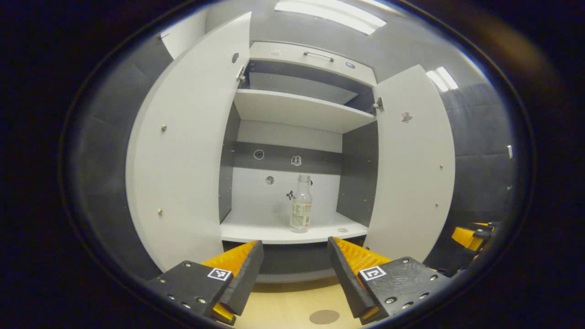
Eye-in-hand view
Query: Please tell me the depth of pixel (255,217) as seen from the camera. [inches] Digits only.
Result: 21.4
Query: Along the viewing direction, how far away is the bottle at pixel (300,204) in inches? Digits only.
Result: 16.8
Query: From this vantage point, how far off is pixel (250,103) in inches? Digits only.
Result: 17.0
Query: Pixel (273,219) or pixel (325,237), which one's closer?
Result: pixel (325,237)
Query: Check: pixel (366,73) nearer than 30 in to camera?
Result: Yes.
